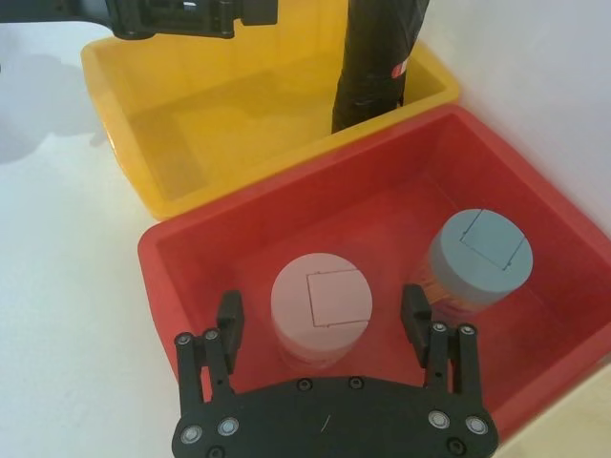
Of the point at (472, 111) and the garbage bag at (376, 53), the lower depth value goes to the garbage bag at (376, 53).
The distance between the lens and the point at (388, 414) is 106 mm.
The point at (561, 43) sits 213 mm from the camera.
